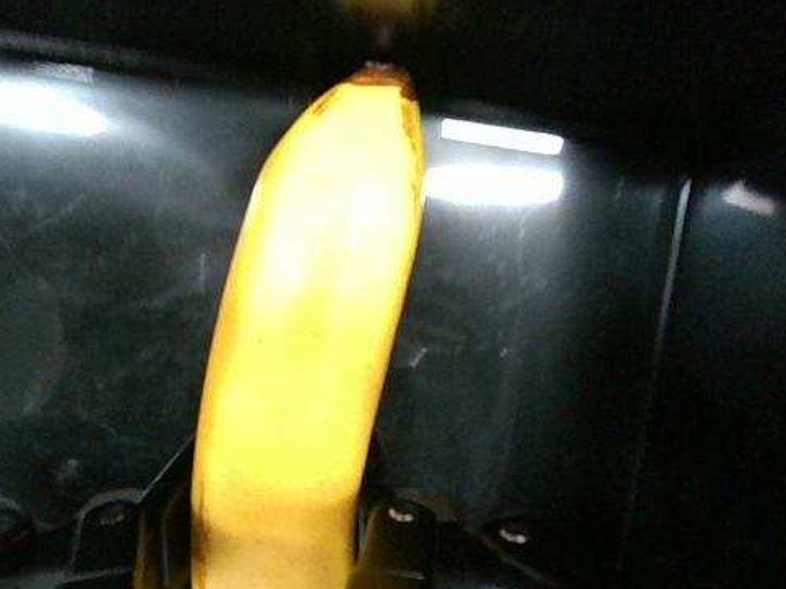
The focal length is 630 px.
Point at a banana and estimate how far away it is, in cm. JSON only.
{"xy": [322, 263], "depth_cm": 11.5}
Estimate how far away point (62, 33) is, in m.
0.15
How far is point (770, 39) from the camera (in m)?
0.10
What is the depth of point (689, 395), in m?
0.16
